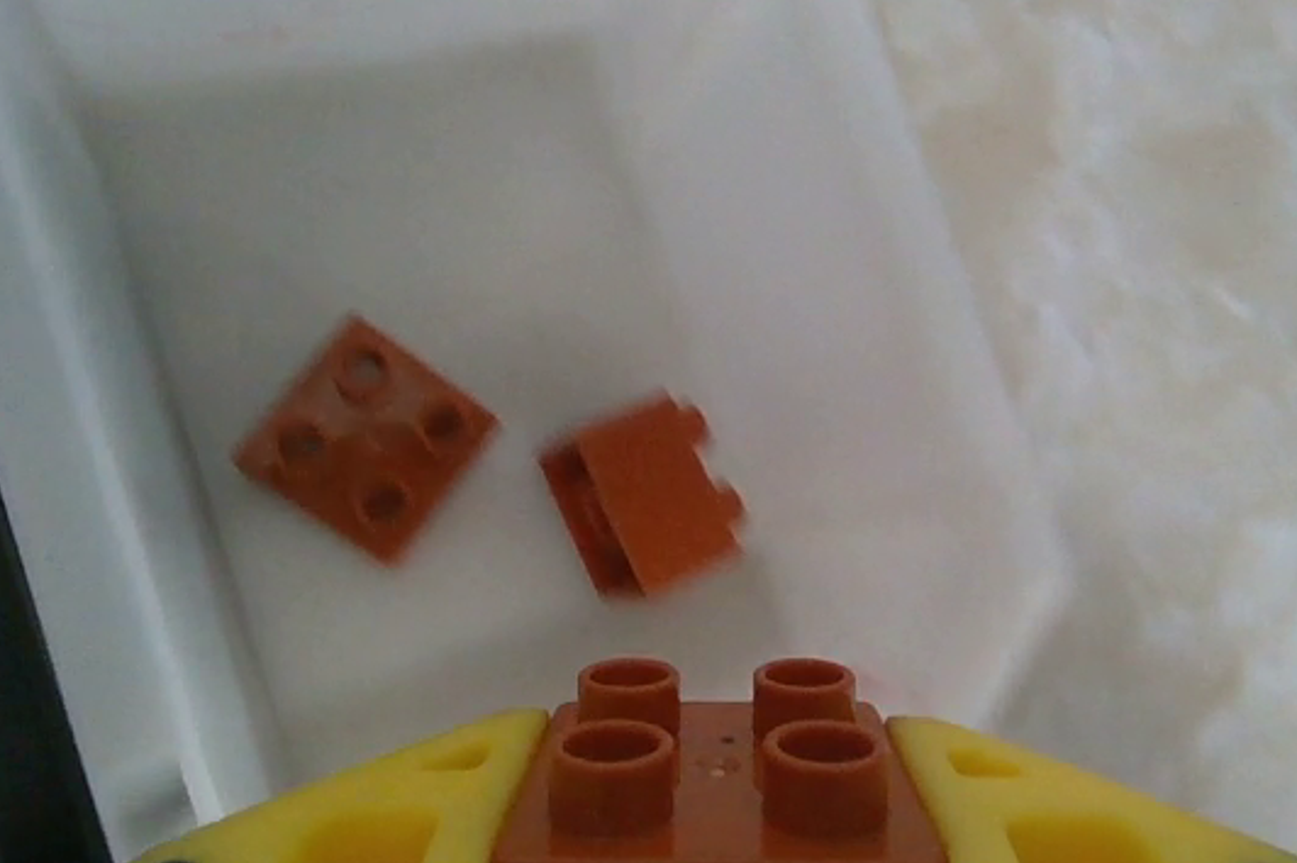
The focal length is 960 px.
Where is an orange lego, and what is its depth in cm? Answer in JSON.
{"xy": [371, 435], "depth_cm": 15.8}
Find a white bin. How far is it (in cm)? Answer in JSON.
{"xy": [535, 96], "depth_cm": 20.3}
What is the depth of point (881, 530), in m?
0.161
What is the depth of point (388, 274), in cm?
18.6
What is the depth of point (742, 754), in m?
0.087
